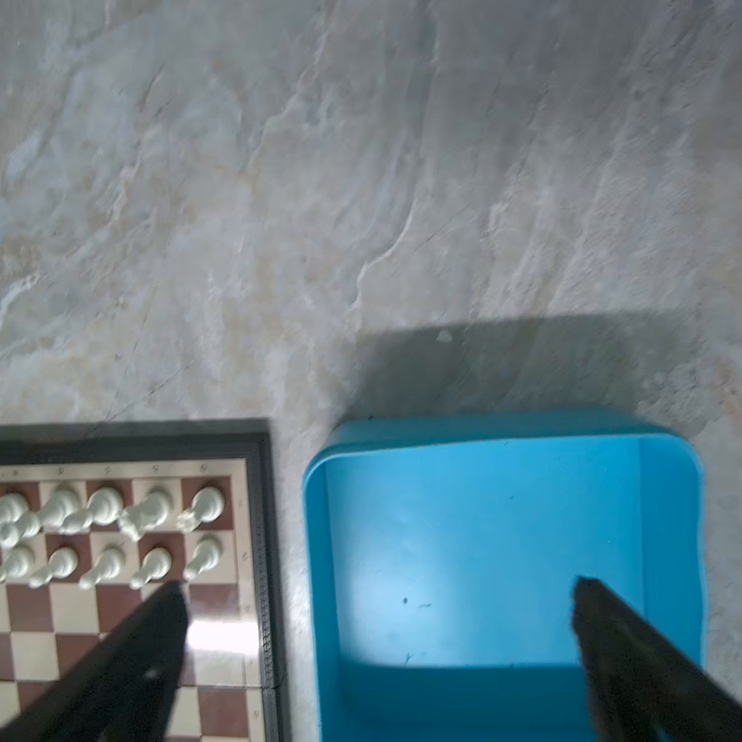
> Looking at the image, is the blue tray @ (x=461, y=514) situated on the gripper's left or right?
right
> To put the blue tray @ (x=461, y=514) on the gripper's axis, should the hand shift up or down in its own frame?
down
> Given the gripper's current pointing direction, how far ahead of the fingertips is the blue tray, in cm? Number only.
12.4
